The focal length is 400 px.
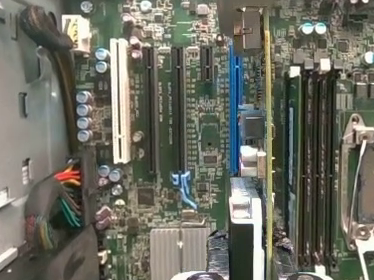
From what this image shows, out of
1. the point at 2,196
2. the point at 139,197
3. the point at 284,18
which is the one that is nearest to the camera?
the point at 2,196

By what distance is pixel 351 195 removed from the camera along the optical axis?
0.28m

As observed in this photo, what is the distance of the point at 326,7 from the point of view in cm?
26.8

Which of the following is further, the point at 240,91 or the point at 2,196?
the point at 240,91

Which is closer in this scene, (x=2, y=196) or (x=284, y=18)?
(x=2, y=196)

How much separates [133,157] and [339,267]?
174 millimetres

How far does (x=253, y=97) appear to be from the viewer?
0.28 meters

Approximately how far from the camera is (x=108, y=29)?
0.929ft

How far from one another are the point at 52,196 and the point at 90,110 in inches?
2.91

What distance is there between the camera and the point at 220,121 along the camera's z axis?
11.20 inches

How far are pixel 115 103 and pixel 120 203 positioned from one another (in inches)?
2.90

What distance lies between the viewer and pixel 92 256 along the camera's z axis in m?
0.27

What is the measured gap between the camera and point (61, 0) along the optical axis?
0.921 feet

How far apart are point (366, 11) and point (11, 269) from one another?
0.27 metres

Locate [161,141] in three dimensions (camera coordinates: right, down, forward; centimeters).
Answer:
(-1.8, 0.1, 28.9)

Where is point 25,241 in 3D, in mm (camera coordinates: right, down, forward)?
(-89, 56, 230)

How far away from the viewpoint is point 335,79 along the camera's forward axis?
0.27m
